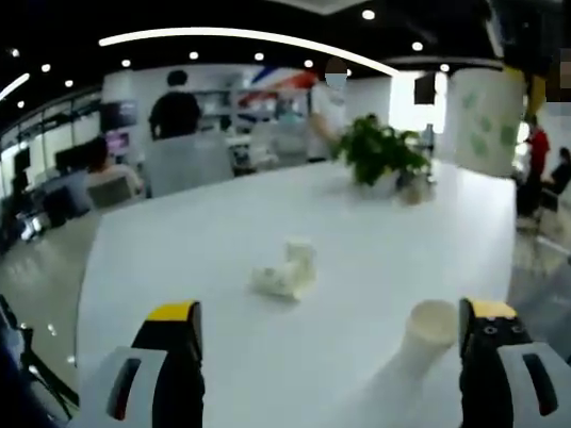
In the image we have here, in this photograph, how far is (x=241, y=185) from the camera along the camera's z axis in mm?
1049

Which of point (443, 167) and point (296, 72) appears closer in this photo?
point (443, 167)

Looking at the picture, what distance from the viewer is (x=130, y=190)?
1555 mm

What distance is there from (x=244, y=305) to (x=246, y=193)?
2.041ft

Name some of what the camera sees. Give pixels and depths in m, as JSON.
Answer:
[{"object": "long white counter", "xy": [228, 253], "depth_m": 0.543}, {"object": "green potted plant", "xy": [381, 154], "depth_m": 0.738}, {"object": "plain white paper cup", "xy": [430, 330], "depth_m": 0.194}]

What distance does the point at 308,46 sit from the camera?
338.8cm

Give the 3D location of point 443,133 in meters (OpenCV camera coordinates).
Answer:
(3.568, -1.870, 4.048)

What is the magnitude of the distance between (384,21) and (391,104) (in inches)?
106.93

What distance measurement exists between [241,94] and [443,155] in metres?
4.946

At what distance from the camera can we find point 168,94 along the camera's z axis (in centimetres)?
197.3

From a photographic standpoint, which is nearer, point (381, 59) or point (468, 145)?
point (468, 145)

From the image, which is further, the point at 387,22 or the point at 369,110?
the point at 369,110

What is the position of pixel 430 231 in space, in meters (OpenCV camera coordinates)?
(0.428, 0.056, 0.574)

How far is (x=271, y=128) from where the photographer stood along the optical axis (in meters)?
2.728

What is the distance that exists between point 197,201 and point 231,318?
630mm

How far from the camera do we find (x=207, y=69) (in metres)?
4.135

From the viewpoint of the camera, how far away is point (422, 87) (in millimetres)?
1680

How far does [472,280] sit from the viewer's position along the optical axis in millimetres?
357
